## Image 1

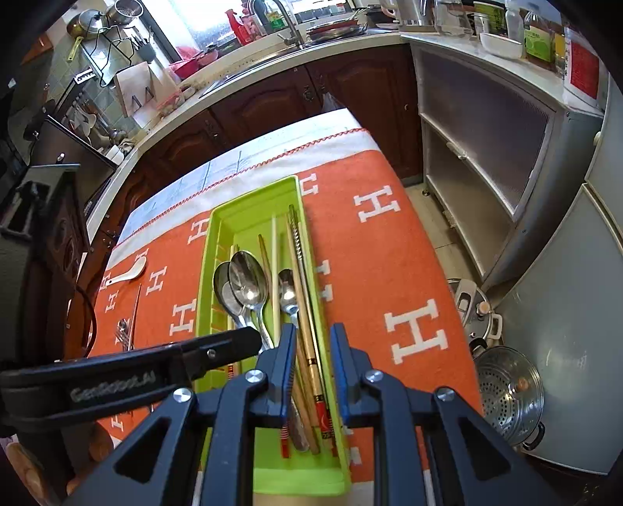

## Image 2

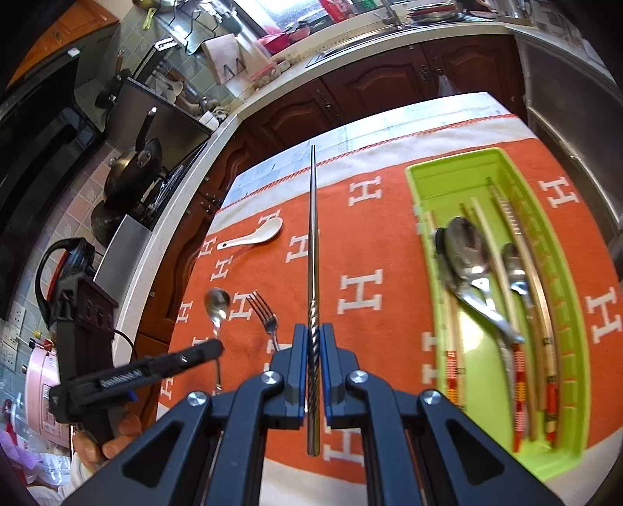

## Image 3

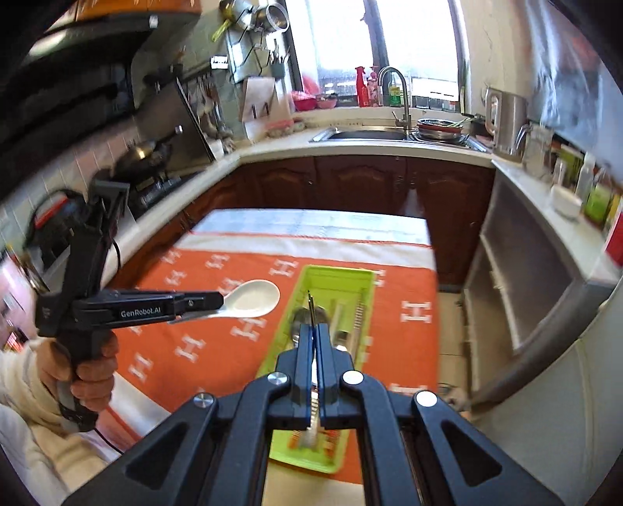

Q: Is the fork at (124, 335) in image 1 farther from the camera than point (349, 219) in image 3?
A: No
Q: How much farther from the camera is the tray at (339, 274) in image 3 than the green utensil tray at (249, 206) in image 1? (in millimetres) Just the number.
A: 114
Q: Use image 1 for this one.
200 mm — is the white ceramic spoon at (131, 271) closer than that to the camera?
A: No
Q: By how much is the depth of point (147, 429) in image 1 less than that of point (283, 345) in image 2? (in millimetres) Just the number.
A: 213
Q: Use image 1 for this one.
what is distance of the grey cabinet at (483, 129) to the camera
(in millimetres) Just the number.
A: 396
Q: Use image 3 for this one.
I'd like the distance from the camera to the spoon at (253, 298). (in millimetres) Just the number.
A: 246
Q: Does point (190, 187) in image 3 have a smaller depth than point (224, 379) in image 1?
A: No
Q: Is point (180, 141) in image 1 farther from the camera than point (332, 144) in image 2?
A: Yes
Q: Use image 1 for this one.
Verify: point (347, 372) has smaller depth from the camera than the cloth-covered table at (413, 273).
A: Yes
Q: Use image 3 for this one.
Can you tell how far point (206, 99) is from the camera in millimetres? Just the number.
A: 908
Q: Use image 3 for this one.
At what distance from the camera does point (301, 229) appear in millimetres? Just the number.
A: 586
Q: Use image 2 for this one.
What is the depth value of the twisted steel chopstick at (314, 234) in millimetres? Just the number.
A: 149
